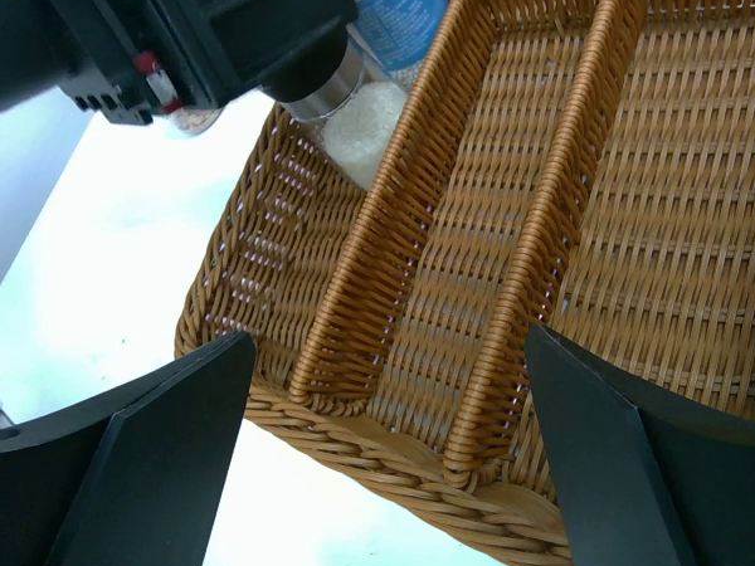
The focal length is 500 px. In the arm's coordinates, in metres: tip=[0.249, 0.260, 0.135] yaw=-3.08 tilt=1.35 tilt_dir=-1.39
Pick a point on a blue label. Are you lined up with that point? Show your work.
Blue label: pixel (400, 13)
Where the gripper would land if lowered vertically: (506, 401)
Offset right in the image ≈ -0.009 m
Offset up in the image ≈ 0.185 m
Image right, in the arm's axes = (cos(yaw), sin(yaw)) = (cos(-3.08), sin(-3.08)) = (-0.998, -0.062)
Image up, in the arm's axes = (-sin(yaw), cos(yaw)) = (0.062, -0.998)
Move = offset right * image right + offset up * image up = -0.009 * (-0.998, -0.062) + 0.185 * (0.062, -0.998) = (0.020, -0.184) m
New position = tip + move = (0.249, 0.260) + (0.020, -0.184) = (0.269, 0.076) m
Length of the move = sqrt(0.020^2 + (-0.184)^2) = 0.185 m
Lined up (within 0.02 m)? 0.185 >= 0.02, so no
